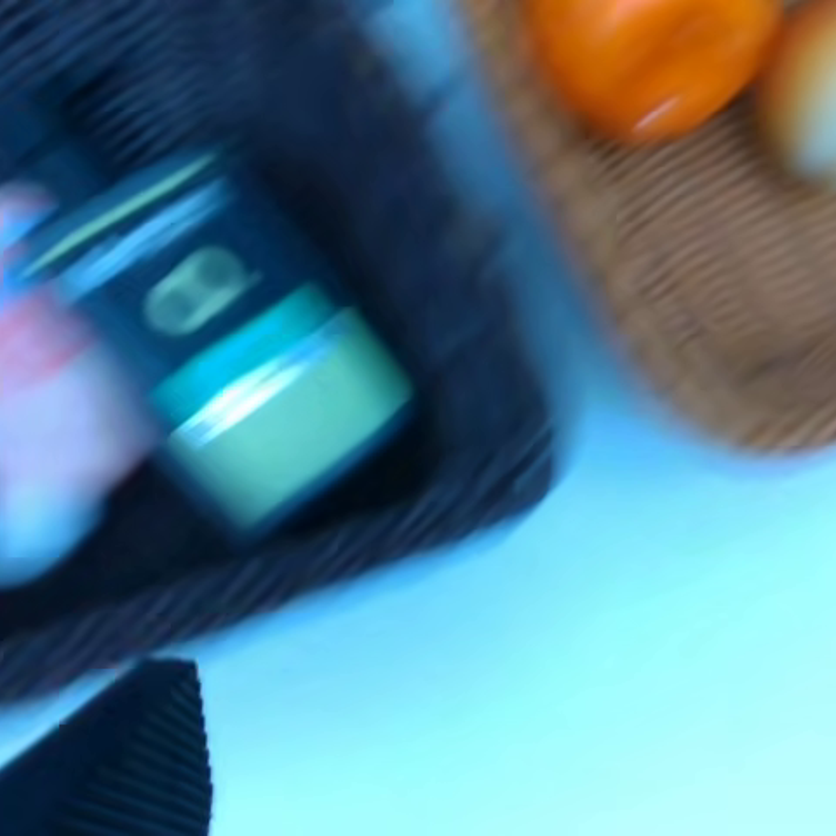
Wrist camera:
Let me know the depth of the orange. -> It's about 313 millimeters away.
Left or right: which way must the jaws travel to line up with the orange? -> Going by the photo, right.
